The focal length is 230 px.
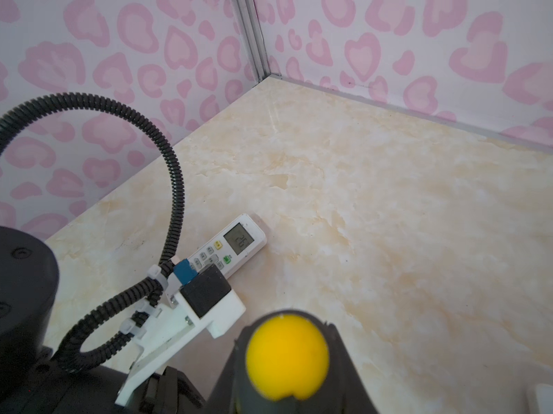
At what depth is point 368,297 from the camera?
233mm

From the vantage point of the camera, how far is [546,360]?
174 mm

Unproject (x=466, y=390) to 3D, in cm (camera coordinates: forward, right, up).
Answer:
(17.7, 15.1, -13.7)

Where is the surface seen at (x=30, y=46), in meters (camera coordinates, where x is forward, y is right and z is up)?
(0.375, -0.377, 0.232)

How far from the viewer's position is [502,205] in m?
0.25

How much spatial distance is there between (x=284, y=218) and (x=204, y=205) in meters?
0.14

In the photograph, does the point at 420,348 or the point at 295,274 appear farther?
the point at 295,274

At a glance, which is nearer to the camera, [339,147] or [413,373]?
[413,373]

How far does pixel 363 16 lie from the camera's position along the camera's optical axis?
374mm

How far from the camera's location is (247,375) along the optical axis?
0.207ft

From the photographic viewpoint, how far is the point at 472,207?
10.22 inches

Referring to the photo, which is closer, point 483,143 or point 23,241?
point 23,241

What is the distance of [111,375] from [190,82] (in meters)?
0.54

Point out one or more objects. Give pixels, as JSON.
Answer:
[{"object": "yellow cap", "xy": [286, 353]}]

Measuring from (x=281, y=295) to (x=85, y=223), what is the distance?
1.245 feet

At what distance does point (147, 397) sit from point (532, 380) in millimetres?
279

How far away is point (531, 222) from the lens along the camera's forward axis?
9.21 inches

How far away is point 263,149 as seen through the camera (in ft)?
1.36
